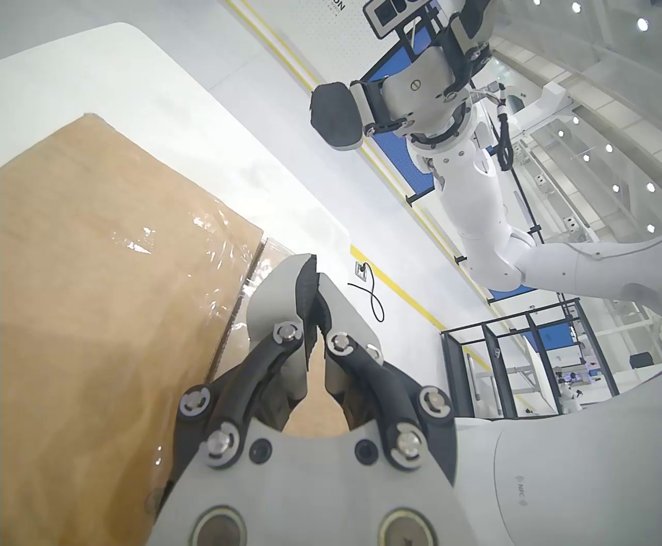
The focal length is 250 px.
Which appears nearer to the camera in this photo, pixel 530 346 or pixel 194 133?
pixel 194 133

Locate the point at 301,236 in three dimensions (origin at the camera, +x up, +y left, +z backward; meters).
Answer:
(0.083, 0.030, -0.500)

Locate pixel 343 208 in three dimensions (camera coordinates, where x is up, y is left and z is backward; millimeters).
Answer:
(568, -219, -2038)

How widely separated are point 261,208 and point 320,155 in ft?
6.14

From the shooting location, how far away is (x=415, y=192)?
318.5cm

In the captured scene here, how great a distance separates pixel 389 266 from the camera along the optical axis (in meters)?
2.23

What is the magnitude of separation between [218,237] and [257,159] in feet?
1.28

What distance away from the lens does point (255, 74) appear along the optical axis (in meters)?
1.85

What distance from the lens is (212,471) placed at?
0.178 feet

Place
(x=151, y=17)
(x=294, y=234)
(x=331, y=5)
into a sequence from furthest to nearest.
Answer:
1. (x=331, y=5)
2. (x=151, y=17)
3. (x=294, y=234)

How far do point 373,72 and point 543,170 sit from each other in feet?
12.86

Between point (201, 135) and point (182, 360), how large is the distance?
411 millimetres

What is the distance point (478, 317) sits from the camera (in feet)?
11.10

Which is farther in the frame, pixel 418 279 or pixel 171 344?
pixel 418 279

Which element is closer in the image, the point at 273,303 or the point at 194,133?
the point at 273,303

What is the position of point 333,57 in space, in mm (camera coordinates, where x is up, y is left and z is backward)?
(2027, -159, -2179)

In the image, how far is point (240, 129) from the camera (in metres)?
0.47

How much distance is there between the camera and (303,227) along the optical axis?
0.51 metres

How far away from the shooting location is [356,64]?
220.0cm

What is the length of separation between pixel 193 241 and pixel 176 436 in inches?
4.25

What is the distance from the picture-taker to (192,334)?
0.12 meters

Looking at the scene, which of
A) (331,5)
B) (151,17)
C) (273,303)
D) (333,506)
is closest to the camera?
(333,506)

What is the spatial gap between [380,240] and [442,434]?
2.33 metres
